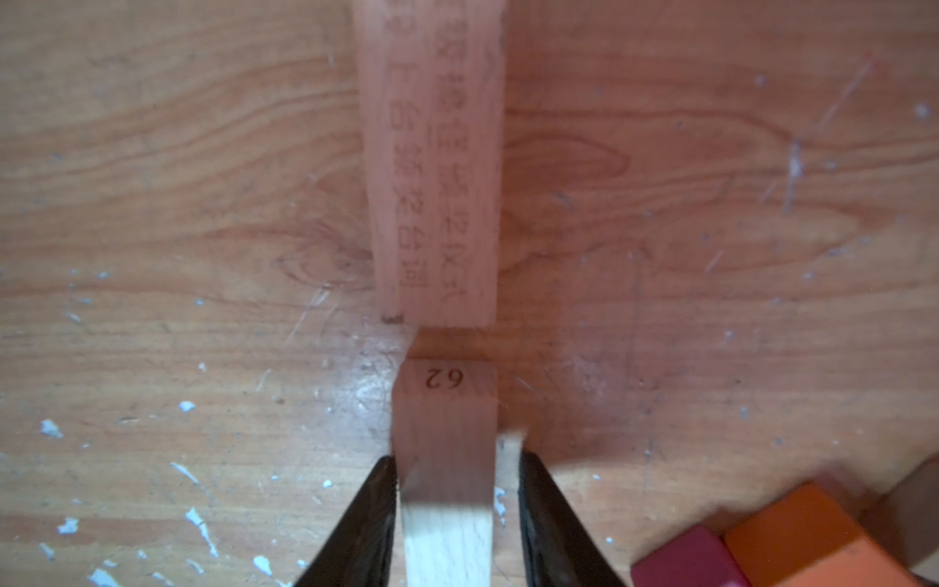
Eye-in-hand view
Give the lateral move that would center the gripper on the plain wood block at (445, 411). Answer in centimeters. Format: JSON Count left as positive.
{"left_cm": 0.4}
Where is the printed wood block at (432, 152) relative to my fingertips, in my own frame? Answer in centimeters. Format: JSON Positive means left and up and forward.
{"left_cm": 0.6, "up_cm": 8.2, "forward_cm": -0.2}
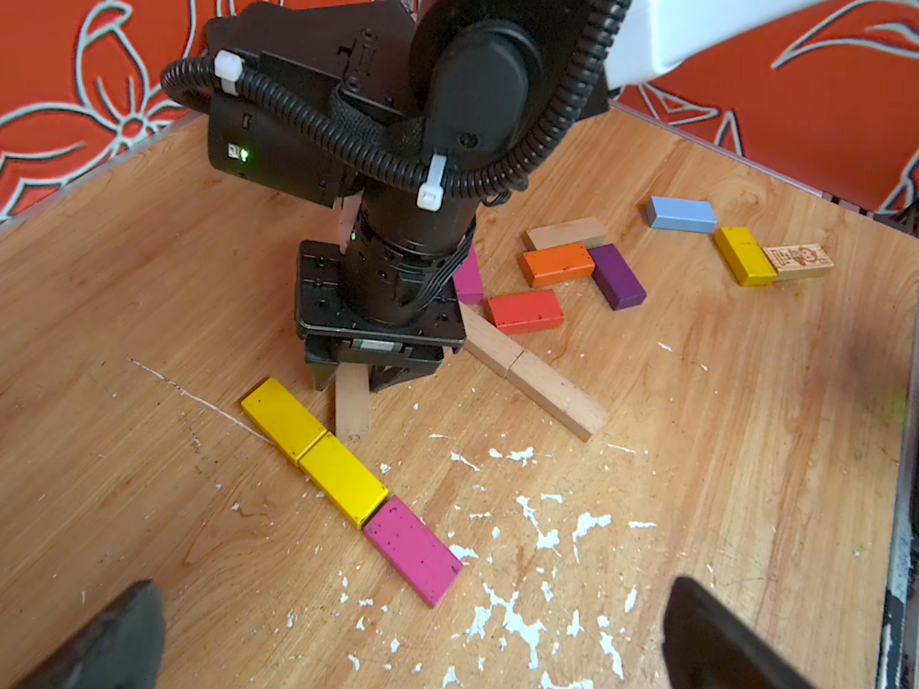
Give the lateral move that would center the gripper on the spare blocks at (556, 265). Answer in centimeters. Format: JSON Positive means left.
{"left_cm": -12.9}
